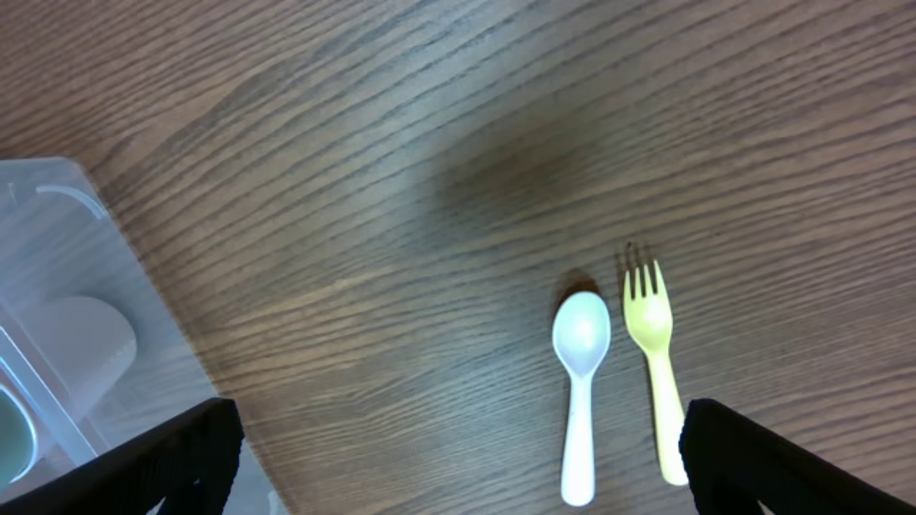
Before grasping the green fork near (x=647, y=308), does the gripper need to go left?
no
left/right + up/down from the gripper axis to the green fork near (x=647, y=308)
Move the gripper 4.2 inches right and 2.5 inches down.
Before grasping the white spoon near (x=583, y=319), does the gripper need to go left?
no
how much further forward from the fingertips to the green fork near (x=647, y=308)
Roughly 6.0 inches ahead of the tips.
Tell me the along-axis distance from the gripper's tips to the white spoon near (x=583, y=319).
Estimated 5.9 inches.
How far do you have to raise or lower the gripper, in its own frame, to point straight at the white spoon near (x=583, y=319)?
It's 2.7 inches down in the gripper's frame.
